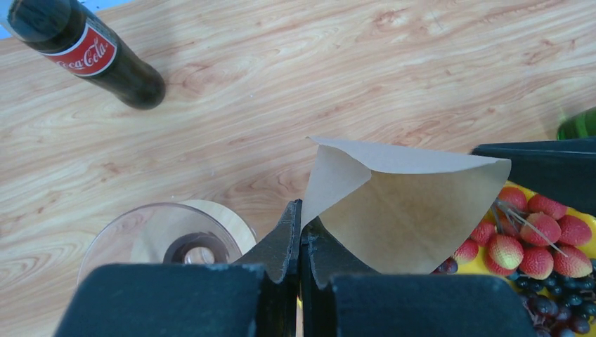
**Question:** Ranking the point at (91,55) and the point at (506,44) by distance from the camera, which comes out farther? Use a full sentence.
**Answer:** Of the point at (91,55) and the point at (506,44), the one farther from the camera is the point at (506,44).

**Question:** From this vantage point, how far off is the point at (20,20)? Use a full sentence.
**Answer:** The range from the camera to the point at (20,20) is 0.248 meters.

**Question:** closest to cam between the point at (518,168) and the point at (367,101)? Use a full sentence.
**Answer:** Of the point at (518,168) and the point at (367,101), nearest the camera position is the point at (518,168).

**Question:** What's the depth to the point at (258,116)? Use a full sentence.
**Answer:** The depth of the point at (258,116) is 0.440 meters.

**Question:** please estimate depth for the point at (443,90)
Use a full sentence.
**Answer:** The photo places the point at (443,90) at a depth of 0.446 meters.

